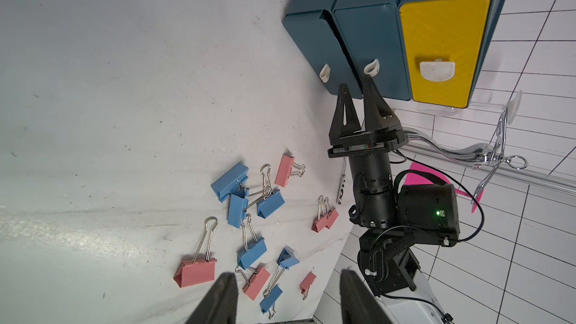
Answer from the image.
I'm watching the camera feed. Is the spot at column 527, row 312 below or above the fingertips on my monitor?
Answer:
below
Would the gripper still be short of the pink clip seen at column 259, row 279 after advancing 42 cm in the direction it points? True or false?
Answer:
false
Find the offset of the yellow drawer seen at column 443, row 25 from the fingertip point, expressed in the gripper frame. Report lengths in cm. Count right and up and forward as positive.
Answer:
[+14.6, +9.3, +16.9]
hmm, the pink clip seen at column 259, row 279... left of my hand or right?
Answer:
left
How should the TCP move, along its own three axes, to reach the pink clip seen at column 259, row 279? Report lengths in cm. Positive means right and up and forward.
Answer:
[-4.2, -29.3, +20.9]
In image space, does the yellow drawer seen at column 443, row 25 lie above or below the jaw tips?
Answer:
above
